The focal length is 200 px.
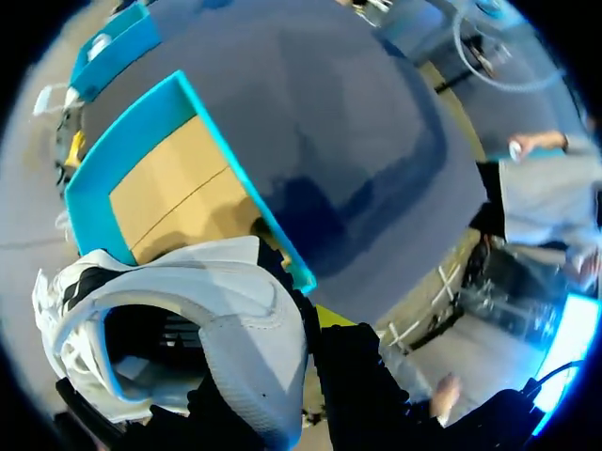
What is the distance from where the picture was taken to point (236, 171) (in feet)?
0.69

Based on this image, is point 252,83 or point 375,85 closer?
point 252,83

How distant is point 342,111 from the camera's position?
0.37m

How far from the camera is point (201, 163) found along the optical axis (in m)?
0.33

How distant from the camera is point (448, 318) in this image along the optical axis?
138.0 centimetres

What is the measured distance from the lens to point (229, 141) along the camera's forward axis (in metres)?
0.34

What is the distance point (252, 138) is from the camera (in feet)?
1.12

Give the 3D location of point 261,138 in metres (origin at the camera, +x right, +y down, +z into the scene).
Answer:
(-0.071, -0.173, 0.345)

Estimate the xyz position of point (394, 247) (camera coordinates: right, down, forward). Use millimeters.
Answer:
(206, 39, 397)

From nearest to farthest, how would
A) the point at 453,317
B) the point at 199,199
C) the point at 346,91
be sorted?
the point at 199,199 → the point at 346,91 → the point at 453,317

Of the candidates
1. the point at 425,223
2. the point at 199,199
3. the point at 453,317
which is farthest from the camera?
the point at 453,317

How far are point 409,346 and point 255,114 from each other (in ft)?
6.22

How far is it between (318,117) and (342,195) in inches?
6.68

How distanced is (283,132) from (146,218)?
0.32 m

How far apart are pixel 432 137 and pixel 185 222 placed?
622mm

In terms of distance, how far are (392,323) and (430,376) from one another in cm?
55.5

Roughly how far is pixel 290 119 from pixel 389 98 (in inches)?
10.82

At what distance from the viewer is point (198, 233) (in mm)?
331

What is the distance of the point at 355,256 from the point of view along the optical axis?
38.3cm

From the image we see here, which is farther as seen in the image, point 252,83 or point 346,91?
point 346,91

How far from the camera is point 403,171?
39.4 centimetres

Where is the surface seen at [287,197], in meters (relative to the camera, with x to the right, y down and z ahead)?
(-0.022, -0.058, 0.357)

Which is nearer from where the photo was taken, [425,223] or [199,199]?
[199,199]
